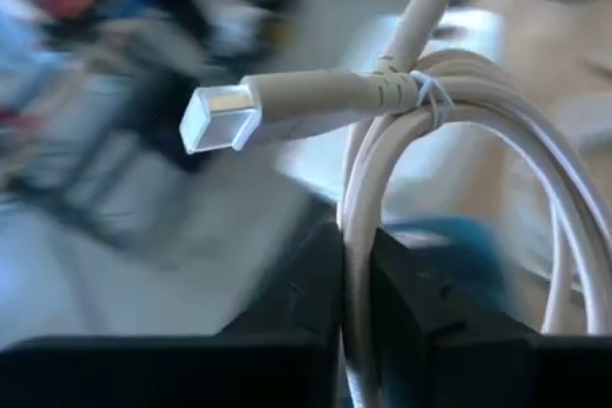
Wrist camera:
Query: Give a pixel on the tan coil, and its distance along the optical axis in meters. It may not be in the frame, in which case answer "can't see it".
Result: (357, 265), 0.091 meters
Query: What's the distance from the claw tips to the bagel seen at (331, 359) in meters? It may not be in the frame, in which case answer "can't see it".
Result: can't see it
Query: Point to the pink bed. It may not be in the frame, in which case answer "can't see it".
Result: can't see it
